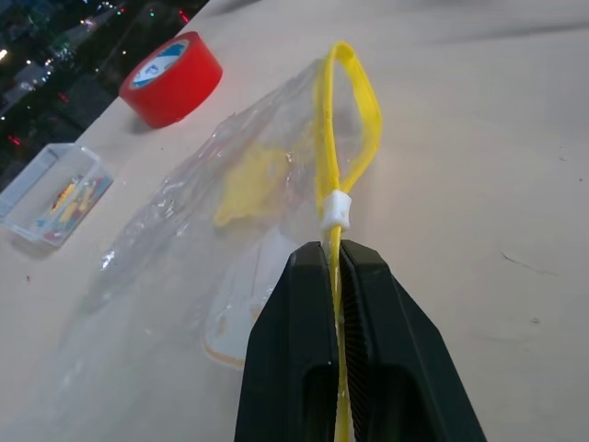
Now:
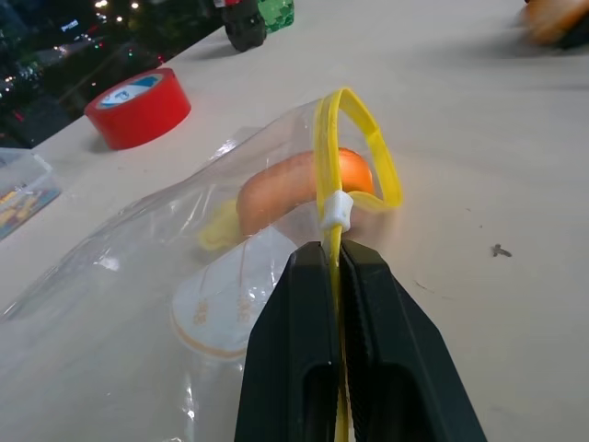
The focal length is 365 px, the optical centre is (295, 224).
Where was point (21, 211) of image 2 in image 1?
[82, 203]
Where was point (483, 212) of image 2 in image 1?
[570, 167]
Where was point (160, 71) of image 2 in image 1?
[185, 36]
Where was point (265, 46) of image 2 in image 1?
out of view
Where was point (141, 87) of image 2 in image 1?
[169, 57]
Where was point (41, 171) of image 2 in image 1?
[92, 162]
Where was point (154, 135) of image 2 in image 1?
[189, 108]
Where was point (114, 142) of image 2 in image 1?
[152, 120]
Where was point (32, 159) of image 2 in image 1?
[81, 152]
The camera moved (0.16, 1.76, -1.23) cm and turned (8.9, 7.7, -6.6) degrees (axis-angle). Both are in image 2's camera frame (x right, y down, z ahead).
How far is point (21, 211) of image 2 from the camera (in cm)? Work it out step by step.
In image 1: (82, 203)
Lens distortion: small
Without the rotation = (82, 203) rotated by (-8.9, -7.7, 6.6) degrees = (12, 231)
Disparity in y = 231 - 211 = 20 px
Pixels from centre = 231 - 224 = 7 px
Depth = (focal length * move down - pixels from centre * move ahead) / disparity = (365 * 1.76 - 7 * (-1.23)) / 20 = (642.4 - (-8.61)) / 20 = 651.01 / 20 = 32.6 cm
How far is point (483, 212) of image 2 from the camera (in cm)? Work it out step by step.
In image 1: (570, 167)
Lens distortion: small
Without the rotation = (570, 167) rotated by (-8.9, -7.7, 6.6) degrees = (500, 253)
Disparity in y = 253 - 212 = 41 px
Pixels from centre = 253 - 224 = 29 px
Depth = (focal length * move down - pixels from centre * move ahead) / disparity = (365 * 1.76 - 29 * (-1.23)) / 41 = (642.4 - (-35.67)) / 41 = 678.07 / 41 = 16.5 cm
